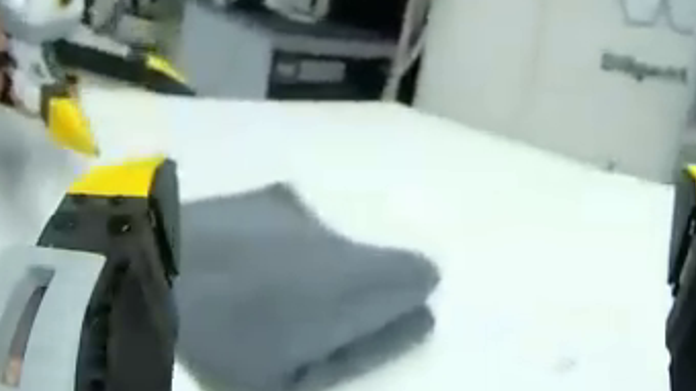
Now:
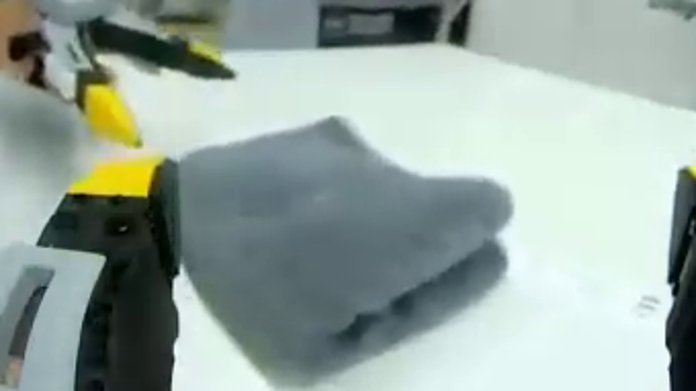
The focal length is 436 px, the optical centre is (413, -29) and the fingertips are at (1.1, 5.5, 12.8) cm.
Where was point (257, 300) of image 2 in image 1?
[212, 340]
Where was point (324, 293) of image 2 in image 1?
[270, 339]
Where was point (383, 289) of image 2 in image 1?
[323, 340]
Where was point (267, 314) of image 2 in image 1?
[220, 352]
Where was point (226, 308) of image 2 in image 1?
[184, 345]
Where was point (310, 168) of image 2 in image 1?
[258, 230]
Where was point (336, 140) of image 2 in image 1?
[283, 204]
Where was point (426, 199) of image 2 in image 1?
[363, 266]
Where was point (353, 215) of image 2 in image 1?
[296, 276]
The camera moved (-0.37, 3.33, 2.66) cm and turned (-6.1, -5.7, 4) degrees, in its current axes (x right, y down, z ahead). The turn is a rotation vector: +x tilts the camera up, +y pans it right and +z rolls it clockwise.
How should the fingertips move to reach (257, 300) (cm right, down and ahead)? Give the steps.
In image 1: (212, 340)
Lens distortion: too large to triangulate
Estimated depth ≈ 15.1 cm
Right of the camera ≈ -7.3 cm
Down from the camera ≈ 15.4 cm
Offset = (right, down, depth) - fingertips = (-7.3, 15.4, 15.1) - (1.1, 5.5, 12.8) = (-8.4, 9.9, 2.3) cm
Between the fingers? no
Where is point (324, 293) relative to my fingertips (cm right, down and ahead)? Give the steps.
In image 1: (270, 339)
Lens distortion: too large to triangulate
Estimated depth ≈ 15.2 cm
Right of the camera ≈ -4.0 cm
Down from the camera ≈ 14.4 cm
Offset = (right, down, depth) - fingertips = (-4.0, 14.4, 15.2) - (1.1, 5.5, 12.8) = (-5.1, 8.9, 2.4) cm
Between the fingers? no
